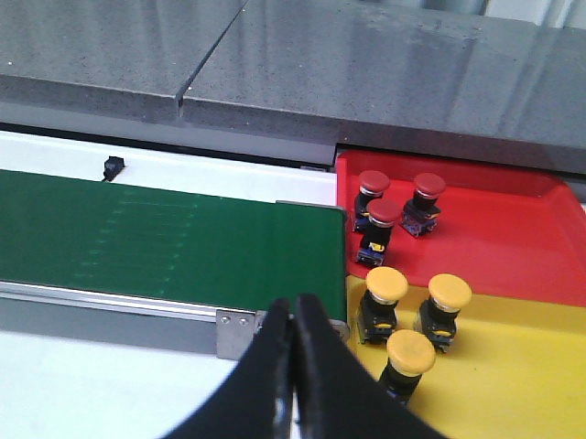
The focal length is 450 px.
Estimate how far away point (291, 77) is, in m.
0.695
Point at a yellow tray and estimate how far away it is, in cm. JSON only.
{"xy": [509, 380], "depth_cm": 42.6}
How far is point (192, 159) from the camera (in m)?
0.671
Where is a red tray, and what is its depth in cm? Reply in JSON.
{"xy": [509, 233], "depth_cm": 59.1}
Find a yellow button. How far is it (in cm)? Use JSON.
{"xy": [450, 292], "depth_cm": 40.5}
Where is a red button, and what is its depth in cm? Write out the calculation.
Pixel: (373, 180)
Endpoints: (359, 181), (389, 181)
Apparent size = 389 - 359 = 30 px
Physical size ≈ 3.6 cm
Distance = focal length * physical size / apparent size = 450 * 3.6 / 30 = 54.0 cm
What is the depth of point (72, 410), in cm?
37.5
